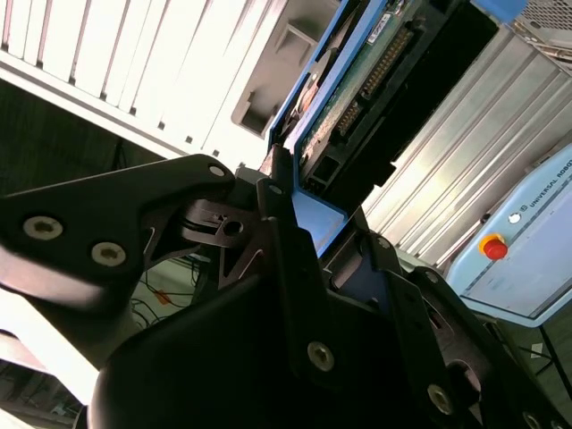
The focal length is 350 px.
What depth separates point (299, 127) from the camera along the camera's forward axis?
0.165m

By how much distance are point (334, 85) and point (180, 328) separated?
111mm

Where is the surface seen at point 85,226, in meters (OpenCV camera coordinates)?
(-0.041, 0.003, 0.072)

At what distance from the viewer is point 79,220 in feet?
0.238

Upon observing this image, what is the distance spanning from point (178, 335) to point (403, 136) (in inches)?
3.80

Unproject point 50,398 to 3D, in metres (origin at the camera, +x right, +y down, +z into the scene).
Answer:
(-1.352, 1.073, 2.018)

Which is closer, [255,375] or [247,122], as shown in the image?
[255,375]

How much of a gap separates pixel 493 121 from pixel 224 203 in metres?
0.470

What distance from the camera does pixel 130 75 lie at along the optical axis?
0.439m

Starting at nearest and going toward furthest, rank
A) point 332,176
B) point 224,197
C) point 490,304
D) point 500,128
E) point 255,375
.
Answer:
1. point 255,375
2. point 224,197
3. point 332,176
4. point 500,128
5. point 490,304

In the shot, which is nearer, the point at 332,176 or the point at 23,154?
the point at 332,176

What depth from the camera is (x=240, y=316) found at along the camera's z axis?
73 millimetres

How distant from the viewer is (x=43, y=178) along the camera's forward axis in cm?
142.8

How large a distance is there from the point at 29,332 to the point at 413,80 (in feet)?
0.397

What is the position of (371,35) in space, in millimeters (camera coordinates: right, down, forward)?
(31, -63, 125)

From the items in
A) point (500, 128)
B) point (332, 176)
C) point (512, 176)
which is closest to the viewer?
point (332, 176)

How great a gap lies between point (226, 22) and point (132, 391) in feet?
1.414

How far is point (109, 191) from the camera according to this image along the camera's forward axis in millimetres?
83

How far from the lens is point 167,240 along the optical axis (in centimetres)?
10.2

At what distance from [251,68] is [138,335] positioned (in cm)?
41.8

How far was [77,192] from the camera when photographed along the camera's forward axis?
0.078 m

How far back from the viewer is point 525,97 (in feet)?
1.442
